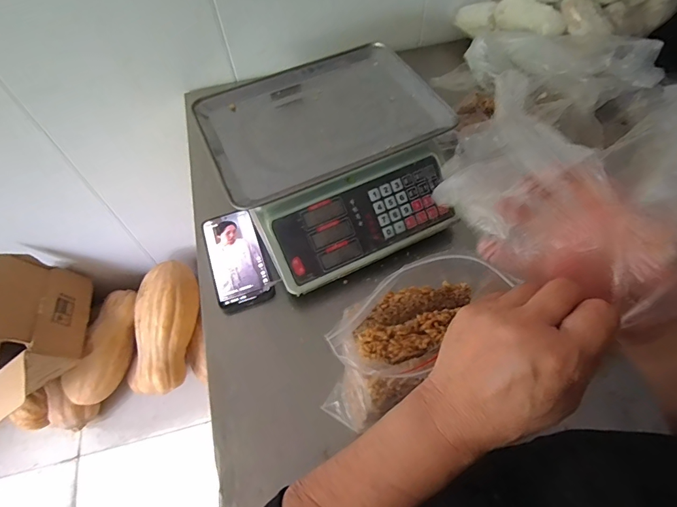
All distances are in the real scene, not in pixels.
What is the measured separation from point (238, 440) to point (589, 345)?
0.403 m

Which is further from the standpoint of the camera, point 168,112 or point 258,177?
point 168,112

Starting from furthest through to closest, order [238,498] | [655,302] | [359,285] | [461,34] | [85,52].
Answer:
[461,34] > [85,52] > [359,285] > [238,498] > [655,302]

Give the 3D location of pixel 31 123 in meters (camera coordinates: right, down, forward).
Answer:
(-0.607, -0.256, 0.790)

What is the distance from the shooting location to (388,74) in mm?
620

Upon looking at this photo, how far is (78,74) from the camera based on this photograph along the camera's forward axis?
75.6 cm

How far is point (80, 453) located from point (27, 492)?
0.483 ft

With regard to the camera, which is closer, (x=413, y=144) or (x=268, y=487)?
(x=268, y=487)

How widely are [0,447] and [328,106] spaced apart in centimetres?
140.9

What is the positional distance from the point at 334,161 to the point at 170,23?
1.554ft

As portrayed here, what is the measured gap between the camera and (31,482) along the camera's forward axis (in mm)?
1124

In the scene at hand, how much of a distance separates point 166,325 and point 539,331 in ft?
3.524

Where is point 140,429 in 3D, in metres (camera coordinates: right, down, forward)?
(-0.594, 0.530, 1.201)

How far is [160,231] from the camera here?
1141mm

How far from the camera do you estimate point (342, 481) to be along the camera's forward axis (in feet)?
0.766

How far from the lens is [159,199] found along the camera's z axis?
1025 mm

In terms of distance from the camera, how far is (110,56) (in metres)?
0.750

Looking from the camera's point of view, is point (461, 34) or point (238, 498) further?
point (461, 34)

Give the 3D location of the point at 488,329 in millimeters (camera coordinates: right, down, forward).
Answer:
(82, 42, 218)

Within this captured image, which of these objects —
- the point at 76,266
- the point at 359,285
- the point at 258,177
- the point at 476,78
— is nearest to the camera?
the point at 258,177

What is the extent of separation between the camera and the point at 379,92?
23.87 inches

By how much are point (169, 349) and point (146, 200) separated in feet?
1.345

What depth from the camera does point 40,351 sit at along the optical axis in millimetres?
981
